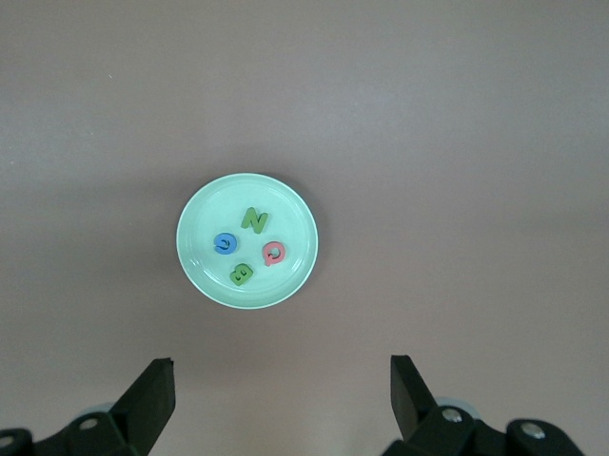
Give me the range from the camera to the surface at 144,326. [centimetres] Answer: 56.5
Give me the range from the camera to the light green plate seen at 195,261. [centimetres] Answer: 53.2
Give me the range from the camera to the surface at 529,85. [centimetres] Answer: 51.0
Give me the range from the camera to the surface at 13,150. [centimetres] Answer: 50.1
